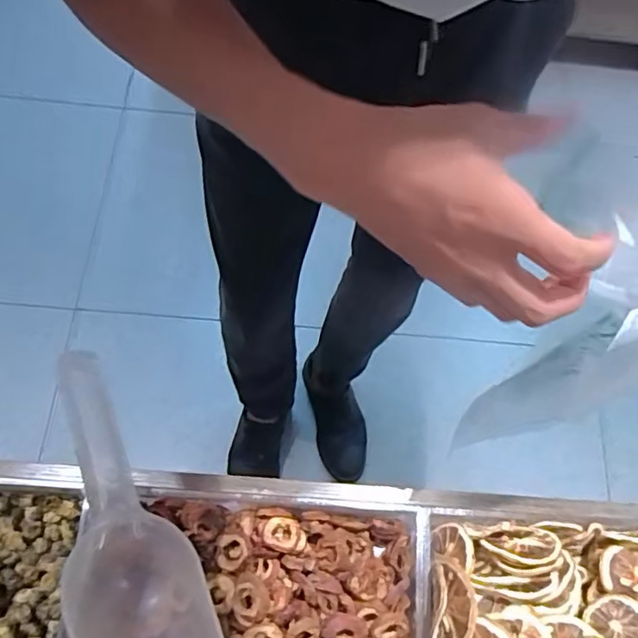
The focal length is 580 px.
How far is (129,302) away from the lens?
4.680ft

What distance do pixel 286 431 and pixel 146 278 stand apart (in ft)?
1.76

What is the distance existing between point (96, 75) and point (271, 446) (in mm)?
1513

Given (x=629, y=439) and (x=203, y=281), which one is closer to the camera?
(x=629, y=439)

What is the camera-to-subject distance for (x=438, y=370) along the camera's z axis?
130.4cm

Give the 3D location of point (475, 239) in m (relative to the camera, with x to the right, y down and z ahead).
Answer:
(0.077, -0.038, 0.293)

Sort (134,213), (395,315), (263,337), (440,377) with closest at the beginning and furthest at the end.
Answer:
(263,337), (395,315), (440,377), (134,213)

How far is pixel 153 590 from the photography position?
329 millimetres

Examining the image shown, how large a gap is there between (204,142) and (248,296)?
0.18 m

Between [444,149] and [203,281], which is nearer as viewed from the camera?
[444,149]

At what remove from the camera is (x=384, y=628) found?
31.7 centimetres

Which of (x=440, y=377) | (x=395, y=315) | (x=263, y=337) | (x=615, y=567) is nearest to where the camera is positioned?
(x=615, y=567)

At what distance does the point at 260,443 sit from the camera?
1161 mm

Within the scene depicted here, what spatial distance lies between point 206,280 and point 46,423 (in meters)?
0.51

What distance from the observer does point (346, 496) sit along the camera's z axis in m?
0.49

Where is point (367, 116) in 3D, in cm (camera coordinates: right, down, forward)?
(2.6, -10.2, 31.7)

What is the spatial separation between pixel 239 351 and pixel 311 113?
23.49 inches

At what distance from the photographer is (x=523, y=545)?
1.063 feet

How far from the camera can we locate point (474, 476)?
3.998ft

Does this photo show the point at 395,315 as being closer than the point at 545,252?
No

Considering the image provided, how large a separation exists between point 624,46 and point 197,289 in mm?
1456

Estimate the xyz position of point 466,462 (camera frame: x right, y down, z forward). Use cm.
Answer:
(32.3, 31.5, 122.8)

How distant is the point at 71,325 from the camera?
1362 mm
